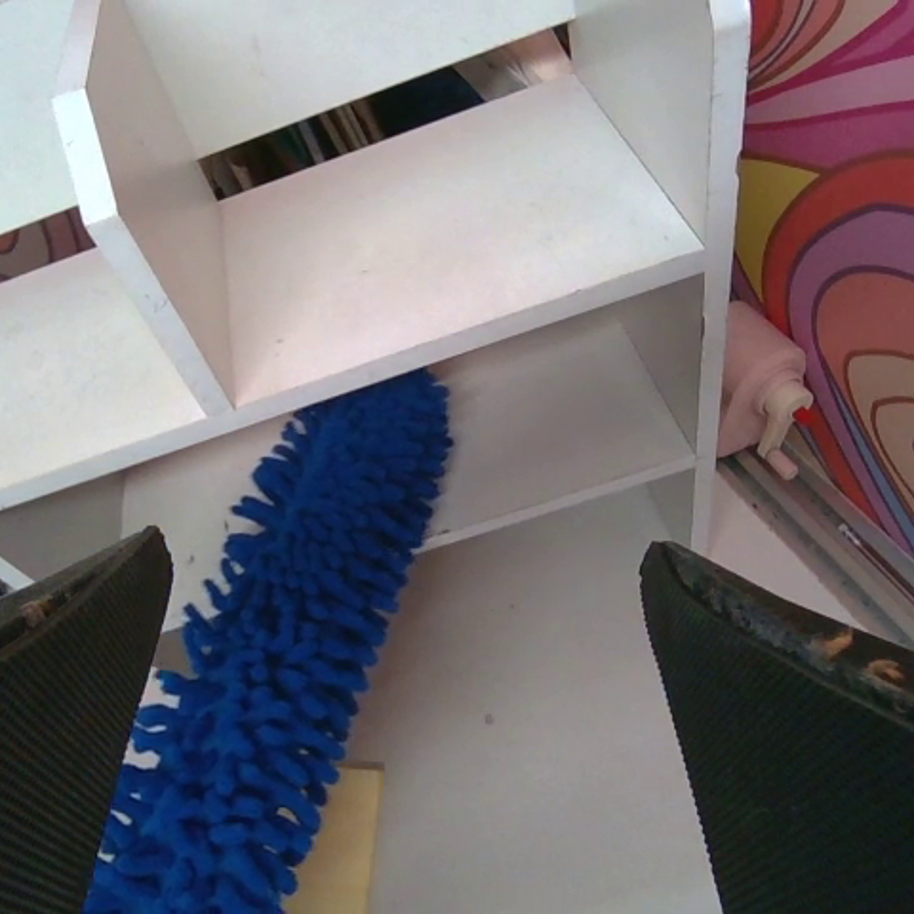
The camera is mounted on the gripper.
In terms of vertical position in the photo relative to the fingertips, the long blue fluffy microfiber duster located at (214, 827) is further down.
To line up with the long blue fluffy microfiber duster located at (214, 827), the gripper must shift left.
